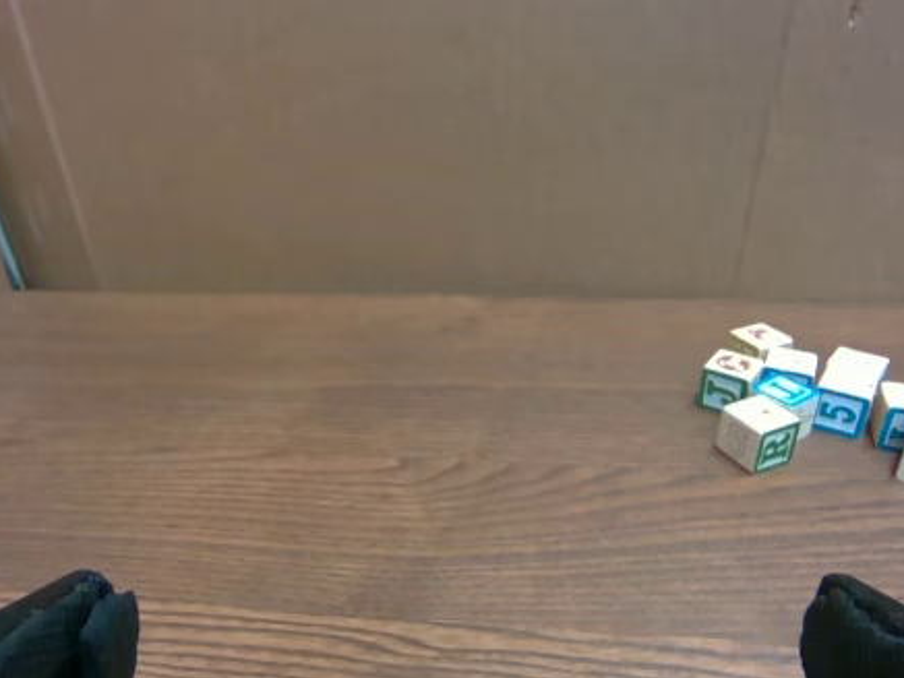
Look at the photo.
If someone accidentally deleted half the image and the blue-edged cube at <842, 410> vanished, which half went, right or left?
=> right
If this image were spun half a turn, would the gripper appear left of the green-edged cube at <760, 433>?
=> no
Holding the green-edged cube at <760, 433> still, which way must the gripper be shifted, left or right as the camera sees it, to end up at the green-edged cube at <760, 433>?
=> right
